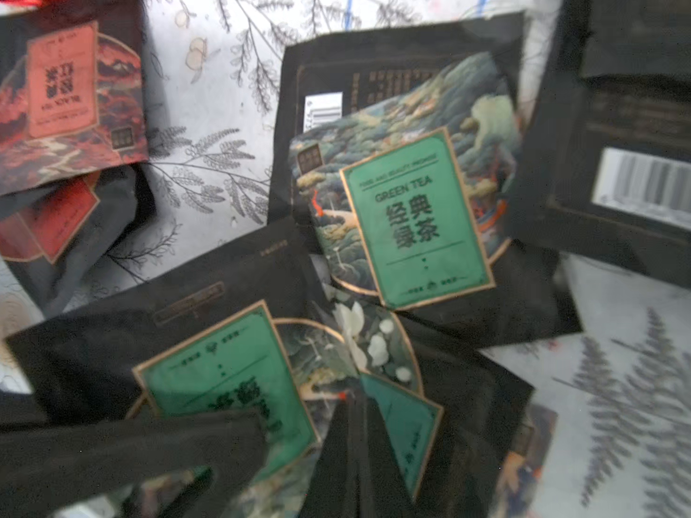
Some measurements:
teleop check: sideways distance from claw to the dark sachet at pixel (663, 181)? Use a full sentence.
The off-center distance of the dark sachet at pixel (663, 181) from the gripper centerline is 84 millimeters right.
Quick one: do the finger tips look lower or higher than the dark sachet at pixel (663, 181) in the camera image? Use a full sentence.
In the camera image, the finger tips appear lower than the dark sachet at pixel (663, 181).
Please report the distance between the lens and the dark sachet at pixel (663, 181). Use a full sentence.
The dark sachet at pixel (663, 181) is at a depth of 87 millimeters.
